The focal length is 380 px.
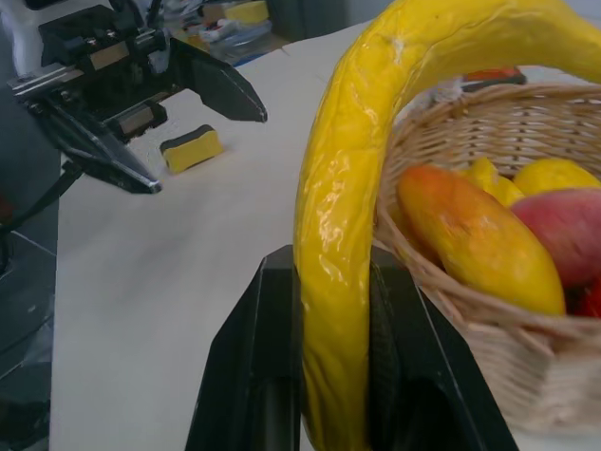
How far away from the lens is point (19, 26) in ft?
0.549

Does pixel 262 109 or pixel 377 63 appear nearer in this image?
pixel 377 63

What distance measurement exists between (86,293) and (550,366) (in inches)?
13.75

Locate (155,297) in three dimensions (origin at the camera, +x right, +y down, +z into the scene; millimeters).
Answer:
(-124, 62, 319)

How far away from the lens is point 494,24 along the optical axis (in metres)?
0.088

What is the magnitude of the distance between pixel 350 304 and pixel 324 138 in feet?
0.110

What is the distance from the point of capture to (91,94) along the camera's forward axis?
0.178 metres

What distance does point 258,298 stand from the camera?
0.066m

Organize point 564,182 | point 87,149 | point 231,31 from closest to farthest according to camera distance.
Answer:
point 87,149
point 564,182
point 231,31

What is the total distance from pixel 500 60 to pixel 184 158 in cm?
39.6

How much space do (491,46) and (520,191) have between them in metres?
0.211

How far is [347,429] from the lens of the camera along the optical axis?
0.067 meters

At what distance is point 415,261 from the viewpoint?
18.1 centimetres

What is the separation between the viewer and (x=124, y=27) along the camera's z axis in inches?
7.00

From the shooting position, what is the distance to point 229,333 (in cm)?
6.2

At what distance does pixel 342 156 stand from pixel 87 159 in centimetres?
12.0

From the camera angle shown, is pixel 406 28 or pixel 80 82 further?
pixel 80 82

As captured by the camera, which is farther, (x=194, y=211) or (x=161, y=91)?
(x=194, y=211)

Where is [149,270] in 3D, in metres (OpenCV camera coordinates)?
(-0.139, 0.041, 0.344)

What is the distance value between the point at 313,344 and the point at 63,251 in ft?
1.328

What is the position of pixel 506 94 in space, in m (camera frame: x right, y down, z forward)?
(0.147, -0.094, 0.268)

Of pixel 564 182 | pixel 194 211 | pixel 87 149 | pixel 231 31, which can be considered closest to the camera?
pixel 87 149

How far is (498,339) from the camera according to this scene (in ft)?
0.527
